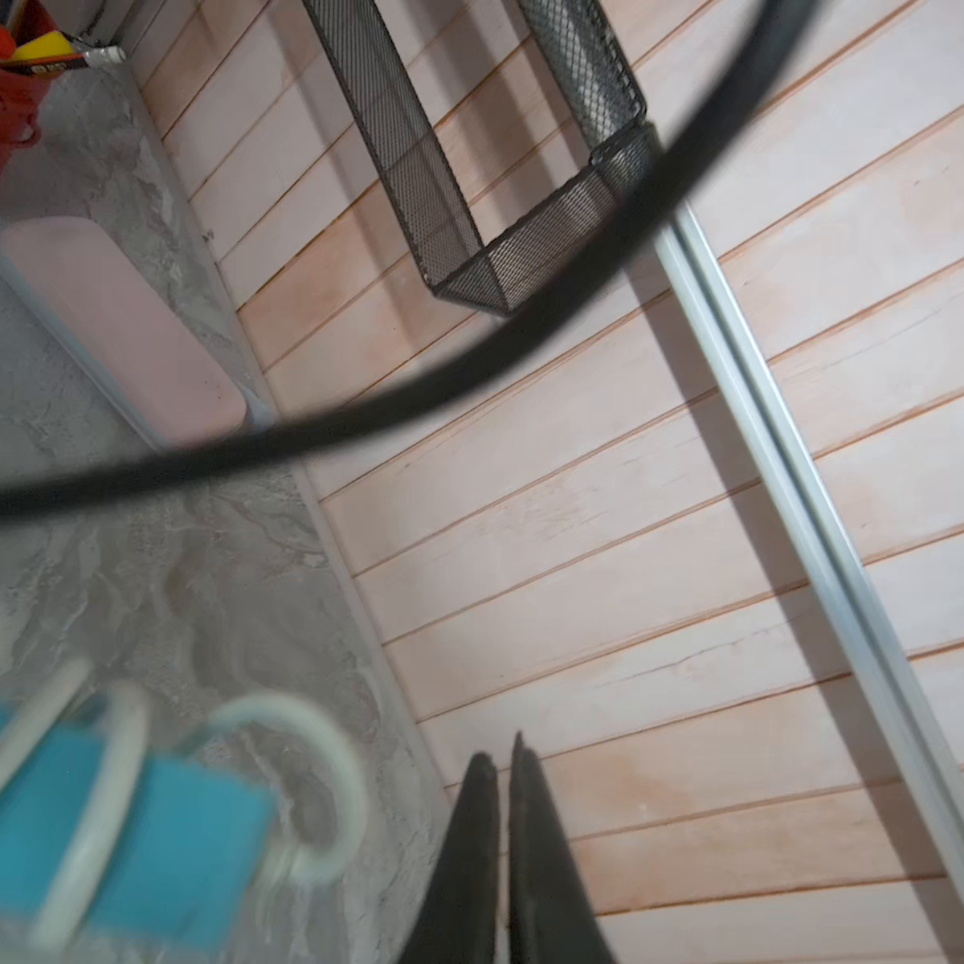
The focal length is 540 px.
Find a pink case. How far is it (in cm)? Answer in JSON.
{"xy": [64, 266], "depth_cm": 35.2}
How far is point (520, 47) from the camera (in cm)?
40.3
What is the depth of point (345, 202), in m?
0.485
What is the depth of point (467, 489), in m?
0.478
